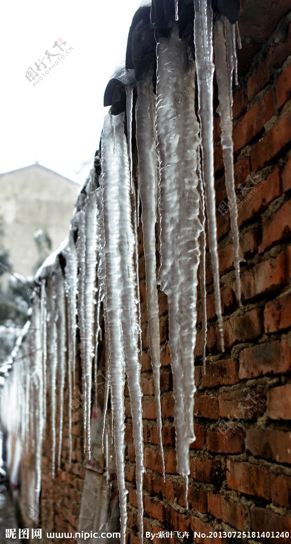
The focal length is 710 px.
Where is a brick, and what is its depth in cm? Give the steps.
Position in the image: (253, 120)
Opposite edges: (234, 152), (273, 92)
Size in the image = √((273 - 234)² + (152 - 92)²) = 72 px
Real size ≈ 12.4 cm
Distance from the camera = focal length × real size / size in the image = 710 × 12.4 / 72 = 122.3 cm
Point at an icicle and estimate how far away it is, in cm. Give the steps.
Position in the image: (178, 227)
Opposite edges: (175, 25), (185, 498)
Size in the image = √((185 - 175)² + (498 - 25)²) = 473 px
Real size ≈ 79.4 cm
Distance from the camera = focal length × real size / size in the image = 710 × 79.4 / 473 = 119.2 cm
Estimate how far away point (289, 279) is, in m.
1.087
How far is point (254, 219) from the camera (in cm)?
120.2
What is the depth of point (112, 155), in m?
1.471
